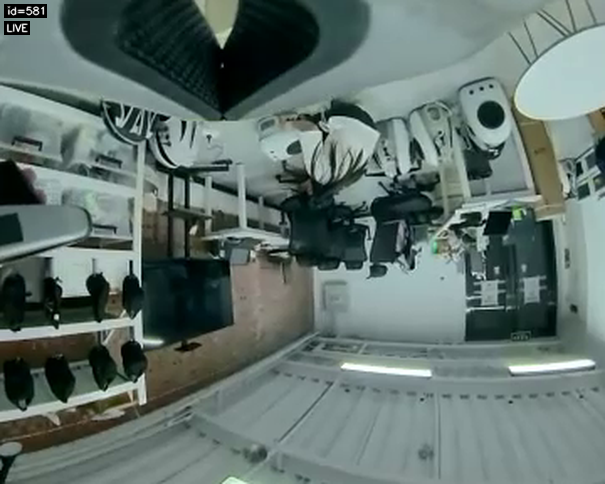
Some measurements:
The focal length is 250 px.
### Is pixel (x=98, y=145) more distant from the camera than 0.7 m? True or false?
True

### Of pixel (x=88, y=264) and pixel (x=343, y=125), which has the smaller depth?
Pixel (x=88, y=264)

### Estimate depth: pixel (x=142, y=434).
Approximately 1.57 m

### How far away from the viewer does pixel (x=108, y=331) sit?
Approximately 1.46 m

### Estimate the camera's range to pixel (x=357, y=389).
Approximately 3.45 m

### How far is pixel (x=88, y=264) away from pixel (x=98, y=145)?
Approximately 0.74 m

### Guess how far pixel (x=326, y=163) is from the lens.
Approximately 1.56 m

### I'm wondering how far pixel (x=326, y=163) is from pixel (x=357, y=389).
Approximately 3.27 m

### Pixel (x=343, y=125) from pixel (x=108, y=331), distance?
Approximately 2.17 m

